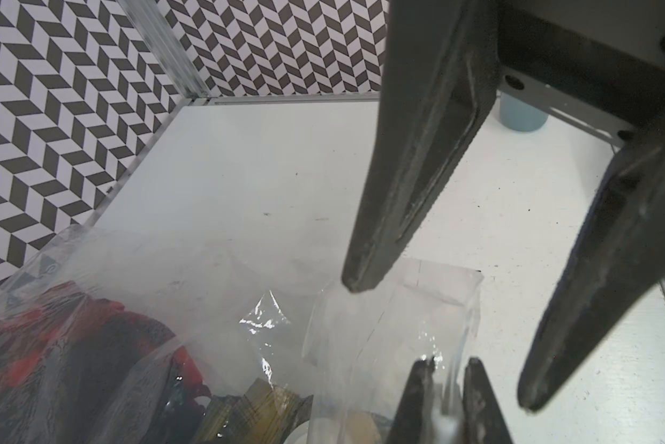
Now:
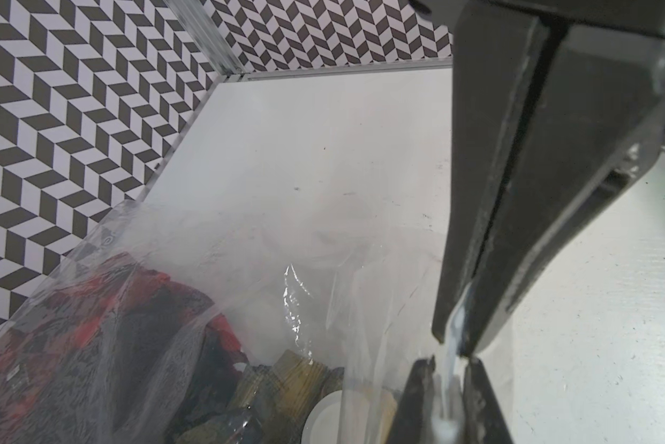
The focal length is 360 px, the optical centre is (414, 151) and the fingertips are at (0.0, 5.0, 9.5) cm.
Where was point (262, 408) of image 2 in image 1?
[233, 438]
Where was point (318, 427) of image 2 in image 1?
out of view
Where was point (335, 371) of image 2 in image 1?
[307, 399]
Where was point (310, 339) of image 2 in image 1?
[284, 369]
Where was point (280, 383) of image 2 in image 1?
[253, 412]
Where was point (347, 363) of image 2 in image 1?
[321, 390]
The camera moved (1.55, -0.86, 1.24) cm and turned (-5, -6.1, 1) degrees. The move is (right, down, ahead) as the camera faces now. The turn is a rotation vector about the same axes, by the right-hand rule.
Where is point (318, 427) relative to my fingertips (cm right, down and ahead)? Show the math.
Same point in image 1: out of view, so can't triangulate
Depth ~ 25.9 cm
Right of the camera ~ -7.1 cm
Down from the camera ~ 18.6 cm
Offset = (right, down, depth) - fingertips = (-7.1, 18.6, 25.9) - (0.0, 5.0, 9.5) = (-7.1, 13.6, 16.4) cm
If I closed now, would that point be between the fingertips? no
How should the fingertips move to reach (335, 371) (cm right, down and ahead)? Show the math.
Same point in image 1: (307, 399)
Lens distortion: small
Without the rotation = (307, 399) rotated by (5, 6.1, -1) degrees = (356, 351)
Shift in x = 356 - 335 = 21 px
Pixels from centre = 356 - 414 = -58 px
Depth = (focal length * move right - pixels from centre * move ahead) / shift = (360 * 1.55 - (-58) * 1.24) / 21 = (558 - (-71.92)) / 21 = 629.92 / 21 = 30.0 cm
Right of the camera ~ -6.7 cm
Down from the camera ~ 17.2 cm
Offset = (right, down, depth) - fingertips = (-6.7, 17.2, 30.0) - (0.0, 5.0, 9.5) = (-6.7, 12.2, 20.5) cm
If I closed now, would that point be between the fingertips? no
